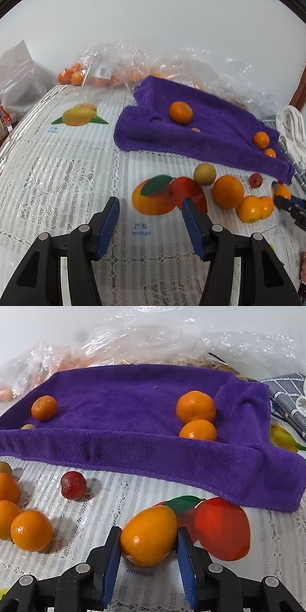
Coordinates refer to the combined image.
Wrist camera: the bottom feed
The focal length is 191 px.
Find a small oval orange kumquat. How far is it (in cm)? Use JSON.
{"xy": [148, 535], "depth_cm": 10.2}
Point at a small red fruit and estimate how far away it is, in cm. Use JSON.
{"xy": [73, 485], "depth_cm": 14.2}
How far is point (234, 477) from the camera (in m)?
0.134
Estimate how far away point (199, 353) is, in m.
0.252
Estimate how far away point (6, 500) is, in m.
0.126
